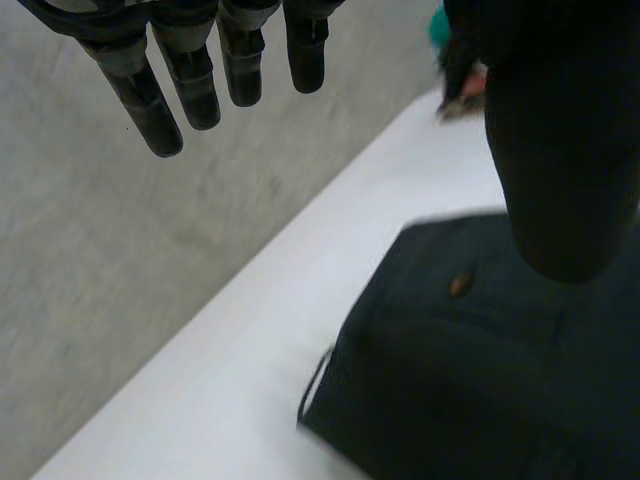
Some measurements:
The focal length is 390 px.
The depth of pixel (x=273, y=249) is 0.69m.
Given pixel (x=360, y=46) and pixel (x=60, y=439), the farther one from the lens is pixel (x=360, y=46).
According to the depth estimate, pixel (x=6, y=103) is 0.51m from the camera.
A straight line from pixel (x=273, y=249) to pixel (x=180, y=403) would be 0.30m long.
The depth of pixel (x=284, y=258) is 0.62m.
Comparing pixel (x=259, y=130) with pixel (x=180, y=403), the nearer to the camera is pixel (x=180, y=403).
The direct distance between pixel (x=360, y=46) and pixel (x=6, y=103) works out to 0.64m.
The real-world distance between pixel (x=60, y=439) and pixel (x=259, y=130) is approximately 0.58m.
